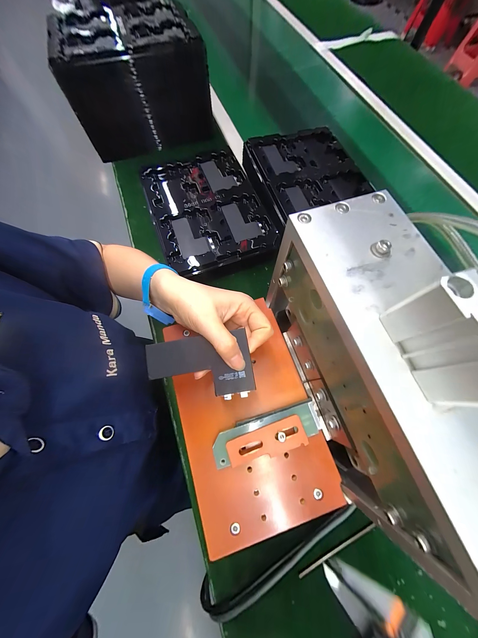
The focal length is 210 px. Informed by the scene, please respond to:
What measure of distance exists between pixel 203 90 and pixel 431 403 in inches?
28.99

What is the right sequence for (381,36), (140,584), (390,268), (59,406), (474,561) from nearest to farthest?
(474,561) < (390,268) < (59,406) < (140,584) < (381,36)

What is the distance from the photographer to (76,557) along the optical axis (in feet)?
0.569

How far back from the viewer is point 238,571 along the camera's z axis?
270mm

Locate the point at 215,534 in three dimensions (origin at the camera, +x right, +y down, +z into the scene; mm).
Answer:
(-22, 198, 193)

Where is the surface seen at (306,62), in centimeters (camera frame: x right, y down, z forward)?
(22.6, -85.2, 69.4)

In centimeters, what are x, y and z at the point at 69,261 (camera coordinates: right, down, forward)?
(-20.5, -6.9, 25.3)

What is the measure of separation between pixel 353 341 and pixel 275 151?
1.761 feet

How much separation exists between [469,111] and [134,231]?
0.958 m

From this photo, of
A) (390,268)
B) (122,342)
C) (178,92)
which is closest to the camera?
(390,268)

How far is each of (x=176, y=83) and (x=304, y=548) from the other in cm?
92.0

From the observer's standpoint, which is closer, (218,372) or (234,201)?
(218,372)

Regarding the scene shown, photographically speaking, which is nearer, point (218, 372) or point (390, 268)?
point (390, 268)

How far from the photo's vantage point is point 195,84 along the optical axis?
49.3 cm

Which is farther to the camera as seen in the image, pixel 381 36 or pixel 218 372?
pixel 381 36

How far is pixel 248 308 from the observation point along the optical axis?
0.207 m

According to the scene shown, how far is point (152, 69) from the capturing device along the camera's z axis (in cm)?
49.9

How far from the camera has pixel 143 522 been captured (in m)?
0.336

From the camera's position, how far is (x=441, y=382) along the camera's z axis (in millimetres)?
98

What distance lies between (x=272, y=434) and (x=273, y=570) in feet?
0.649

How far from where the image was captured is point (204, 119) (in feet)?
1.871

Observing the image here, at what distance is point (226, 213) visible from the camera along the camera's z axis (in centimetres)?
41.8

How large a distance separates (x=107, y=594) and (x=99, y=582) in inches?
10.71
